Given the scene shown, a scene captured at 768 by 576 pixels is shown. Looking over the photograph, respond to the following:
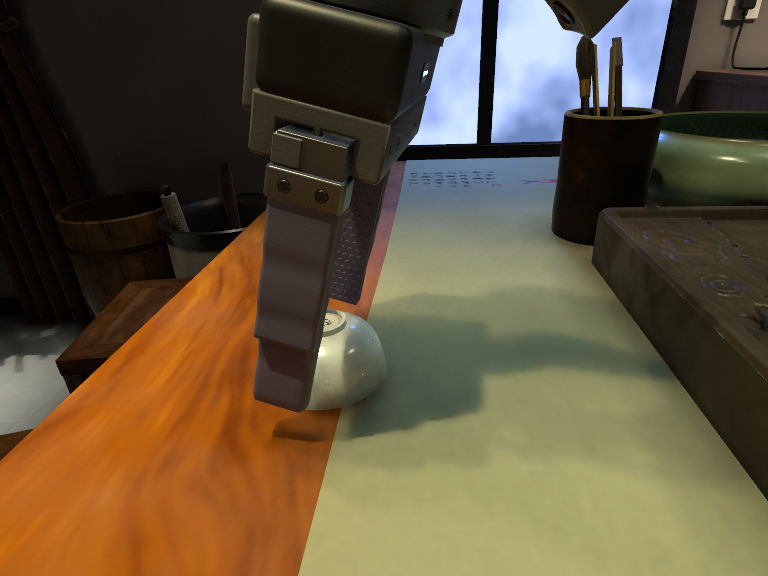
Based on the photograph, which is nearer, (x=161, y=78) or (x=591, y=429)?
(x=591, y=429)

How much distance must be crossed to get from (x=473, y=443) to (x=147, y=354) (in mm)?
203

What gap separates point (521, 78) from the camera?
1.365 metres

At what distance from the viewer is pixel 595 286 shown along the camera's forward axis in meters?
0.347

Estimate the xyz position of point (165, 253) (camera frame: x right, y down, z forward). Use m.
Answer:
(-0.665, -0.105, 1.451)

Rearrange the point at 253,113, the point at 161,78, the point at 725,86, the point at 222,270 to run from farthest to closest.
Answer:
the point at 161,78
the point at 725,86
the point at 222,270
the point at 253,113

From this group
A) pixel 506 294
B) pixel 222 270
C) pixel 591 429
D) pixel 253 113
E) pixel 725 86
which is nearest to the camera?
pixel 253 113

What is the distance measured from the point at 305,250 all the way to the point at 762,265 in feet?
0.896

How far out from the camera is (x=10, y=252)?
171.3 centimetres

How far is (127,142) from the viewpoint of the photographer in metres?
1.563

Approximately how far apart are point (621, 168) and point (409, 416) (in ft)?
0.926

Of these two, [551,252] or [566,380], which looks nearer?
[566,380]

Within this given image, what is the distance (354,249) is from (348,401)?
0.297 ft

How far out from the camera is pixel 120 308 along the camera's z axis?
40.40 inches

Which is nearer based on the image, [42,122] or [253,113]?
[253,113]

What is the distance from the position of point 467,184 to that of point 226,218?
1.101 meters

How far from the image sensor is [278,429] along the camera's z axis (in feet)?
0.748

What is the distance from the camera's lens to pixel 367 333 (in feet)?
0.828

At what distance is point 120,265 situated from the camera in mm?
1380

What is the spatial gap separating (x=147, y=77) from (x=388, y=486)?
5.372 ft

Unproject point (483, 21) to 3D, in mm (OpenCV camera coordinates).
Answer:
(268, -717, 1282)

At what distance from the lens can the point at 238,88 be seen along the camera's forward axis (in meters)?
1.456

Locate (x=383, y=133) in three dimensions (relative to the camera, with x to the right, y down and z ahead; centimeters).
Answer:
(0.0, -4.9, 15.0)
